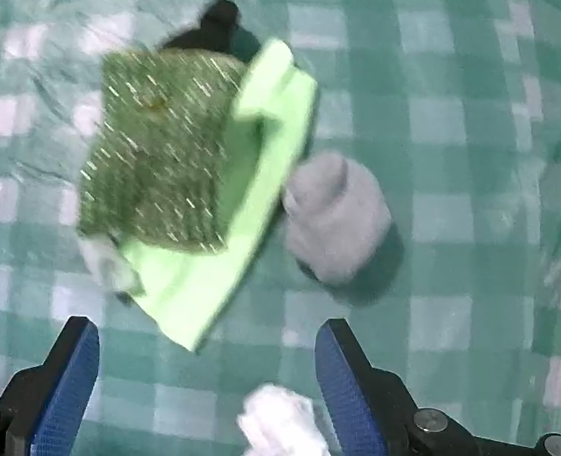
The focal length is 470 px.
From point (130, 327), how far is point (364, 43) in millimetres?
223

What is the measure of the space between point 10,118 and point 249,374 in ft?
0.760

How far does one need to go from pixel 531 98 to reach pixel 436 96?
6.9 cm

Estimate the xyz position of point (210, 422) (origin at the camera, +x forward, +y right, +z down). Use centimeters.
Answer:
(24.8, -3.7, 11.1)

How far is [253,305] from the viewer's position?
0.838 feet

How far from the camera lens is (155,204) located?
23.9 cm

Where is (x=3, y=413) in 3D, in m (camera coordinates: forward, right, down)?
(0.072, -0.051, 0.036)

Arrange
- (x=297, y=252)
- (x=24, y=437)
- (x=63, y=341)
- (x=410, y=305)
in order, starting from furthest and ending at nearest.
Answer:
(x=410, y=305) → (x=297, y=252) → (x=63, y=341) → (x=24, y=437)

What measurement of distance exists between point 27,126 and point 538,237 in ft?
1.095

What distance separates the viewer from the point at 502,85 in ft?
0.869

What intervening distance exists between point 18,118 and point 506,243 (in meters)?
0.322

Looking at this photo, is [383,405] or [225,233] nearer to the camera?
[383,405]

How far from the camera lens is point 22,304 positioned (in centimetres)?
25.9

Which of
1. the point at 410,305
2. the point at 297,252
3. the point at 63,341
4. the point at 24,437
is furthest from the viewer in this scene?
the point at 410,305

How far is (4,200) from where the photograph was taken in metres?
0.268

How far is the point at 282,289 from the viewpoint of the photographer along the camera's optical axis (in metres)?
0.256

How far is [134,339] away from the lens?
0.836 ft

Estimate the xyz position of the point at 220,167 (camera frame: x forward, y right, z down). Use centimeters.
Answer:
(23.4, -3.0, -3.1)

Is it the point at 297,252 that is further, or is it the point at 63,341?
the point at 297,252

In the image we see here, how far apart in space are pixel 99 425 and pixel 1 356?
80mm

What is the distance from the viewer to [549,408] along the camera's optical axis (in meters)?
0.236

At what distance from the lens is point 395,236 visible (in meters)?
0.257

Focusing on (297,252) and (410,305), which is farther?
(410,305)
